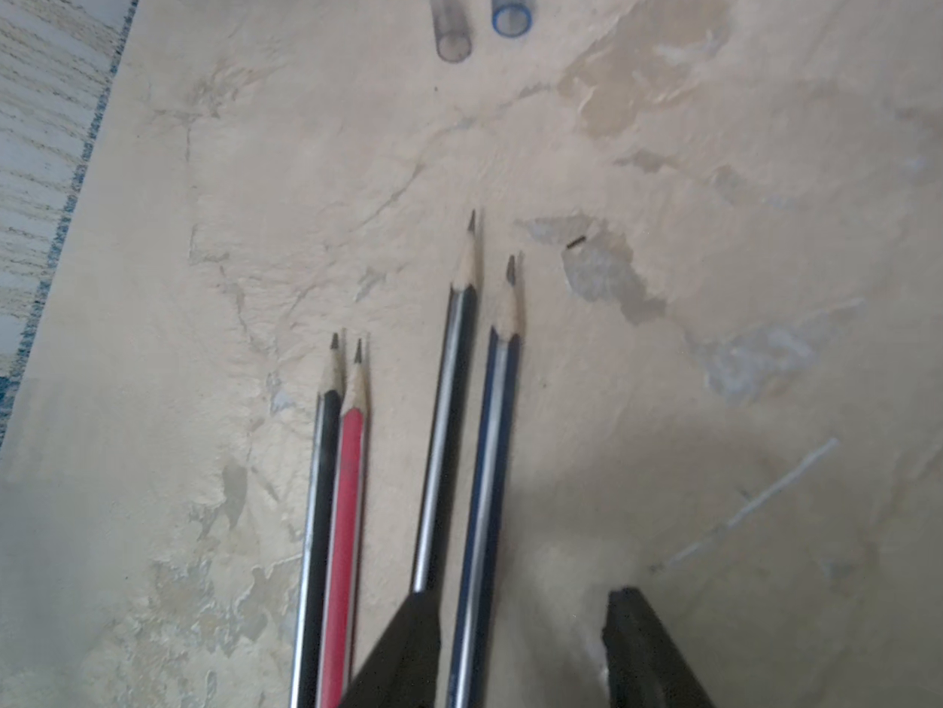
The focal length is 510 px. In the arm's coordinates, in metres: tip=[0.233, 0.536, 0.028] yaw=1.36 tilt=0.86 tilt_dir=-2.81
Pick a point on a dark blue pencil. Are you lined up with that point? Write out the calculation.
Dark blue pencil: at (488, 477)
Where the gripper would land if it went straight down: (560, 613)
Offset right in the picture ≈ -0.016 m
Offset up in the picture ≈ 0.026 m
Picture right, in the arm's axes = (cos(yaw), sin(yaw)) = (cos(1.36), sin(1.36)) = (0.209, 0.978)
Picture up, in the arm's axes = (-sin(yaw), cos(yaw)) = (-0.978, 0.209)
Move = offset right · picture right + offset up · picture up = -0.016 · (0.209, 0.978) + 0.026 · (-0.978, 0.209) = (-0.029, -0.010) m
New position = tip + move = (0.233, 0.536) + (-0.029, -0.010) = (0.204, 0.526) m
Length of the move = √((-0.029)² + (-0.010)²) = 0.031 m
Lined up (within 0.02 m)? 0.031 ≥ 0.02, so no
